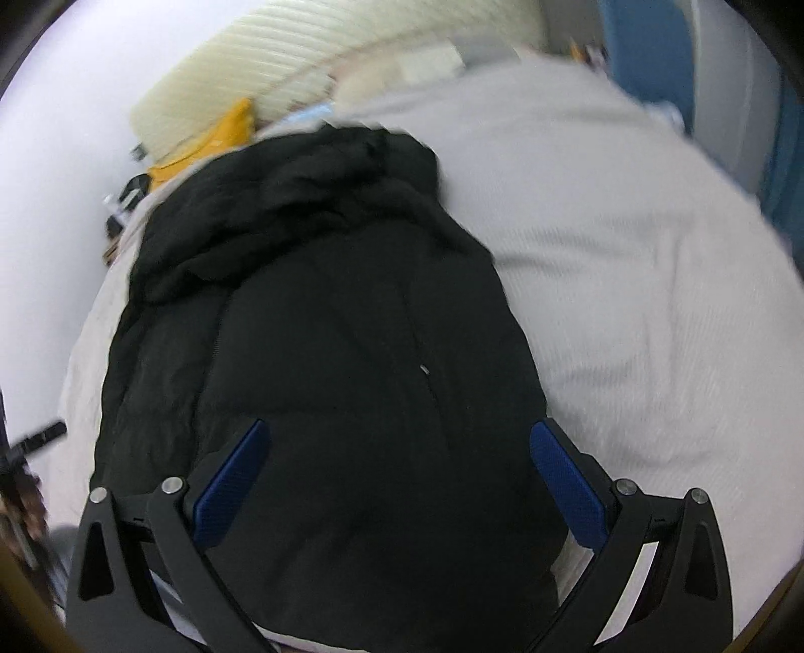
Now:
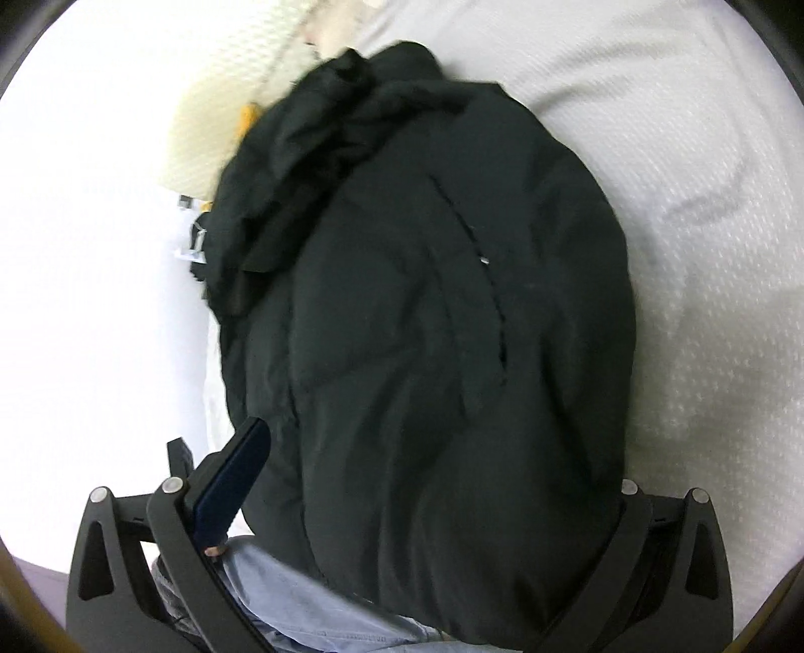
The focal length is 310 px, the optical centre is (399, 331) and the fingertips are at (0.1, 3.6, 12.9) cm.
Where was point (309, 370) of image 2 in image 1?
[228, 393]
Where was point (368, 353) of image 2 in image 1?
[302, 404]
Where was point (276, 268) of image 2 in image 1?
[214, 280]
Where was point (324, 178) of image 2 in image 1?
[299, 228]
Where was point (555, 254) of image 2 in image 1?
[498, 398]
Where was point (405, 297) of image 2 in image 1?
[349, 370]
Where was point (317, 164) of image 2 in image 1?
[301, 213]
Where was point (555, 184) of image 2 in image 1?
[509, 347]
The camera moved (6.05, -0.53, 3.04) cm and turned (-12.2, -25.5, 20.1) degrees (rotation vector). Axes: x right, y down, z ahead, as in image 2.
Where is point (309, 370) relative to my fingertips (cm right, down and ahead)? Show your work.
Same point in image 1: (228, 393)
Lens distortion: too large to triangulate
Depth by eye ~ 25.3 cm
Right of the camera ~ -7.6 cm
Down from the camera ~ 3.3 cm
Offset = (right, down, depth) - fingertips = (-7.6, 3.3, 25.3) - (0.1, 3.6, 12.9) = (-7.7, -0.3, 12.4) cm
Would closing now pinch that exact spot? no
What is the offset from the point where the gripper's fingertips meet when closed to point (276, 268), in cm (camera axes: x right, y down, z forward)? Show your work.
Same point in image 1: (214, 280)
Lens distortion: too large to triangulate
Depth by eye ~ 32.5 cm
Right of the camera ~ -13.8 cm
Down from the camera ~ -7.1 cm
Offset = (right, down, depth) - fingertips = (-13.8, -7.1, 32.5) - (0.1, 3.6, 12.9) = (-13.9, -10.7, 19.6) cm
Would closing now pinch that exact spot? no
